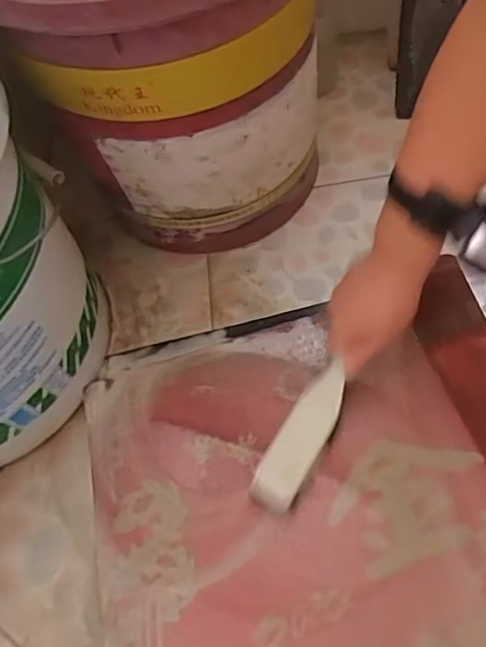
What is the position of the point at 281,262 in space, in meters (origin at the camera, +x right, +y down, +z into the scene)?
(0.045, -0.072, 0.634)

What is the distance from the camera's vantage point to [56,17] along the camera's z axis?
0.347m

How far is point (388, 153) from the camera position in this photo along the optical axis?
0.674 meters

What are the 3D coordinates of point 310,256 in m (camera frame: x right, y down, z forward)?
(0.078, -0.079, 0.632)

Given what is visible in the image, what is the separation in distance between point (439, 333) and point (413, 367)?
0.041m

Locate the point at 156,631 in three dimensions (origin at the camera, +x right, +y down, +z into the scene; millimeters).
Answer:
(-63, 234, 501)

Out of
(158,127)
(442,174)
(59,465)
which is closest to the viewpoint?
(442,174)

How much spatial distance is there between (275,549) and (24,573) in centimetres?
21.8

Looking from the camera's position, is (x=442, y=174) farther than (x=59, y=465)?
No

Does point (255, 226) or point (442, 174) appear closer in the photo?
point (442, 174)

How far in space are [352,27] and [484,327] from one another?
51.4cm

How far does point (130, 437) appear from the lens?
57.5cm

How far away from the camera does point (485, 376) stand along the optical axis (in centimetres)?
50.4

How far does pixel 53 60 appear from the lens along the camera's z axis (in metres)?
0.407

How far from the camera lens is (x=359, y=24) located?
0.764 meters

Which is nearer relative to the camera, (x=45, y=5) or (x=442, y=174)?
(x=45, y=5)

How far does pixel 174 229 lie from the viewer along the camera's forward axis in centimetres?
60.9

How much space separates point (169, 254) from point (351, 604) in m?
0.385

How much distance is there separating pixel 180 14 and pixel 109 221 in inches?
14.58

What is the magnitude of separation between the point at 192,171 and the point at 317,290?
0.189 metres

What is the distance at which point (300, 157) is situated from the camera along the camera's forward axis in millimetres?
580

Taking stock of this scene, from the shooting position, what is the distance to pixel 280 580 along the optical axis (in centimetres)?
49.9

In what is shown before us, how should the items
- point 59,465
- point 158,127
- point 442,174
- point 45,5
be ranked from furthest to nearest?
point 59,465
point 158,127
point 442,174
point 45,5
